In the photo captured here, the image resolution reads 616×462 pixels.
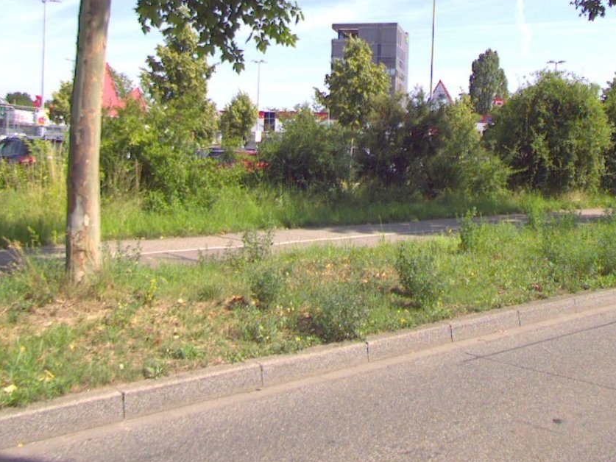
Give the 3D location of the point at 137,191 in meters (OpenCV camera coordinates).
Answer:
(-3.29, -0.74, 14.19)

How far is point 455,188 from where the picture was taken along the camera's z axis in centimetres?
2105

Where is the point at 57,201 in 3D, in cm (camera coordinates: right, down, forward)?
(-450, -53, 1320)

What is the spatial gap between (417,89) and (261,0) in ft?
40.5

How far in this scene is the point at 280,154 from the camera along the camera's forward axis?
1755cm

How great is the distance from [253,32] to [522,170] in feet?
54.7

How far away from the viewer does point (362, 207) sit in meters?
17.9

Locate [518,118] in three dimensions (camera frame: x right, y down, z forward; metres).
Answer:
(6.71, -3.46, 22.95)

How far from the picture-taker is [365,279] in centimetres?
812

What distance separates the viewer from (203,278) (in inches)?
304

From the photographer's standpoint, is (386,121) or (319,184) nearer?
(319,184)

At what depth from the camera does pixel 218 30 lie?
8.57 metres

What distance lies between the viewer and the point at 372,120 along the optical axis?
64.7 ft

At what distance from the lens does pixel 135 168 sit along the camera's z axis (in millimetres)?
14874

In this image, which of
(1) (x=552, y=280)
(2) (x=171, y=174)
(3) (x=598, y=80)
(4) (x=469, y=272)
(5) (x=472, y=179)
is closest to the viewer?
(1) (x=552, y=280)

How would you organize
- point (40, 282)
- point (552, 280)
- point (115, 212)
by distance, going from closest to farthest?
point (40, 282) → point (552, 280) → point (115, 212)

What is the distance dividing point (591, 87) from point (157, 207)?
583 inches

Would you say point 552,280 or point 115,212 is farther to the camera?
point 115,212

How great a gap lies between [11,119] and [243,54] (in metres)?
60.4

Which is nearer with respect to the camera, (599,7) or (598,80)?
(599,7)

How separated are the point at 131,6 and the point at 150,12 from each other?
363 millimetres

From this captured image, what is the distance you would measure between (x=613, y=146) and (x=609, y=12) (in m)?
11.1

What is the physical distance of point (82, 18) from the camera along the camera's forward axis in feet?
19.1
